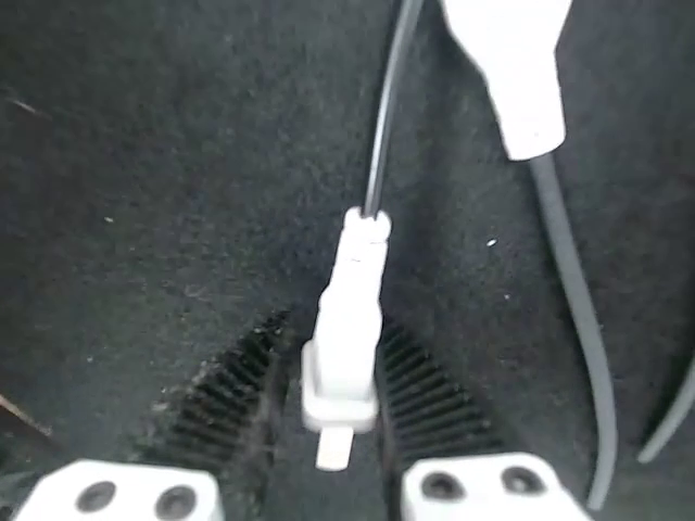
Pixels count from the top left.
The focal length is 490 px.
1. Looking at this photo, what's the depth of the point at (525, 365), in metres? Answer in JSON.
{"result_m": 0.128}
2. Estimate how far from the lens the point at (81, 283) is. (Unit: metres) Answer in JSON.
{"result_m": 0.121}
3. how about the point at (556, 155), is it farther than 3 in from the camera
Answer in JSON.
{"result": true}
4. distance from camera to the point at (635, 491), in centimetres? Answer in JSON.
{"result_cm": 15.3}
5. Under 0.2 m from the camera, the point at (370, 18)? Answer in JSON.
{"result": true}
